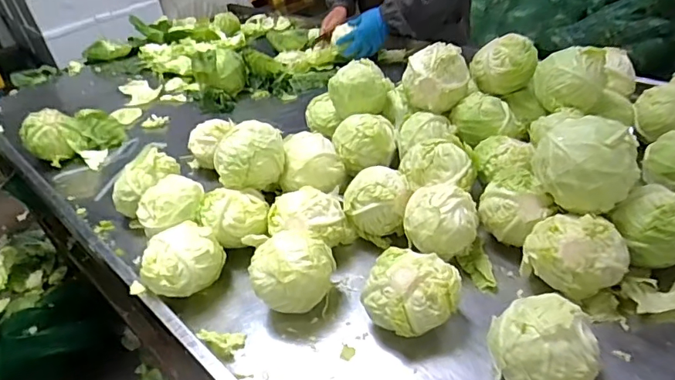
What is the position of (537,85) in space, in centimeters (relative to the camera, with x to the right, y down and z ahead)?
(37.2, -19.5, 90.7)

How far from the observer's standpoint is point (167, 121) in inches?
51.69

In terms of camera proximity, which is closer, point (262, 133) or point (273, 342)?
point (273, 342)

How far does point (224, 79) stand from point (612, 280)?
104.4 centimetres

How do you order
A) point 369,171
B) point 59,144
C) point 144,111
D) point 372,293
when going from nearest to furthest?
point 372,293 < point 369,171 < point 59,144 < point 144,111

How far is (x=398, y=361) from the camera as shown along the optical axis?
2.159ft

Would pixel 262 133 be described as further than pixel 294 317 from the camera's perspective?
Yes

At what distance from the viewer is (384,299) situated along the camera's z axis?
0.643 metres

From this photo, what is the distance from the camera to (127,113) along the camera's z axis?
1.332m

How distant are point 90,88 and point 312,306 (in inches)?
48.84

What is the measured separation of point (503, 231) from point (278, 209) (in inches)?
14.04

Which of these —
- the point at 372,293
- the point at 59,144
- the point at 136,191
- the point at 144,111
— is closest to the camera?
the point at 372,293

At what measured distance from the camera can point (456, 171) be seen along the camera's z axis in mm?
800

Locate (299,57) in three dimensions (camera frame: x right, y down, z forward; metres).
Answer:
(-0.116, -0.401, 1.472)

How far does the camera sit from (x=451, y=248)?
2.379 ft

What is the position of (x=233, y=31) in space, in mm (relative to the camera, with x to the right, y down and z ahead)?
(-361, -552, 1691)

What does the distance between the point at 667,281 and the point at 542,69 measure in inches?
16.60

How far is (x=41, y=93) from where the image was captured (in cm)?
163.1

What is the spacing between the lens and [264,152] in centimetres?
83.9

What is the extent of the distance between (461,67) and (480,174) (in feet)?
0.697

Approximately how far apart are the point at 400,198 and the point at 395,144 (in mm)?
185

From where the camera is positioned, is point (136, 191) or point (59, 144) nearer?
point (136, 191)

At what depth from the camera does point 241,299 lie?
2.562 feet
